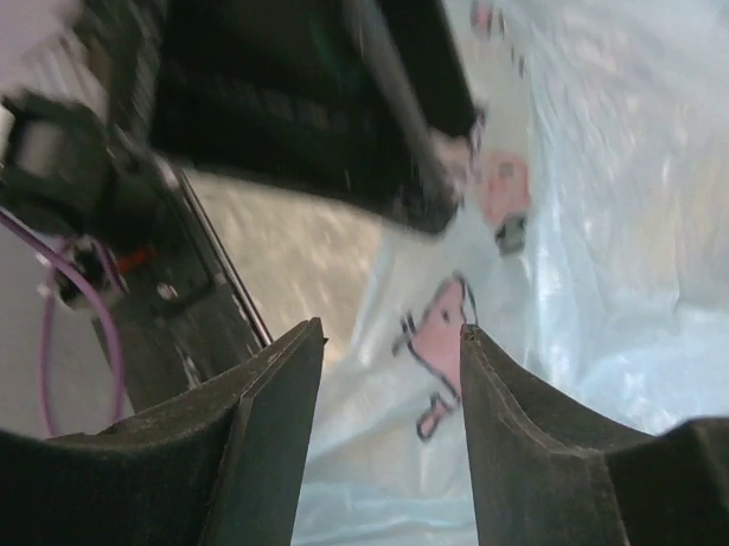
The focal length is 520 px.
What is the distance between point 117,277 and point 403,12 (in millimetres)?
391

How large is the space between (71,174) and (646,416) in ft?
1.344

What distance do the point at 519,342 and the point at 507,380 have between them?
9.94 inches

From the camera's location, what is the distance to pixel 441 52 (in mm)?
167

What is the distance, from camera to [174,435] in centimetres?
6.9

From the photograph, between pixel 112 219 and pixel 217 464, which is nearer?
pixel 217 464

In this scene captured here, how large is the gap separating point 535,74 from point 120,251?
0.378m

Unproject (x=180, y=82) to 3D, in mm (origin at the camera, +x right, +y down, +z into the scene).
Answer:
(-39, -41, 113)

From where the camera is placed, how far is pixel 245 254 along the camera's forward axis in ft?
1.463

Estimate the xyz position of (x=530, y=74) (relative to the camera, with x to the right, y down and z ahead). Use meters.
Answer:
(0.134, -0.160, 0.402)

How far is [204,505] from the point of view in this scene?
6.8cm

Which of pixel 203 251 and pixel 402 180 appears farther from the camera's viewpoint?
pixel 203 251

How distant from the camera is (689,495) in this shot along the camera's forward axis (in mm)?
32

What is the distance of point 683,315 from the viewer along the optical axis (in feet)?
1.028

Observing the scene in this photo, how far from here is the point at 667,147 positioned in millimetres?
352

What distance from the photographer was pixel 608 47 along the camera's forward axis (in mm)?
387

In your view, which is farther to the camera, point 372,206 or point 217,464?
point 372,206

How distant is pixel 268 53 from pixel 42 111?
319 mm

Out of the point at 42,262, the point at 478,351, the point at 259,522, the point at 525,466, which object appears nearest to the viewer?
the point at 525,466

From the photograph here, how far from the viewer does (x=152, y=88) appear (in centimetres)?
11.0

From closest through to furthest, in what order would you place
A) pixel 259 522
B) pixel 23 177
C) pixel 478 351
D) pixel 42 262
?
pixel 259 522, pixel 478 351, pixel 23 177, pixel 42 262

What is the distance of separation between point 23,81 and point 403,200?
0.653 meters

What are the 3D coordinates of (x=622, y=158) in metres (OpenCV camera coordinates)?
(0.189, -0.084, 0.360)
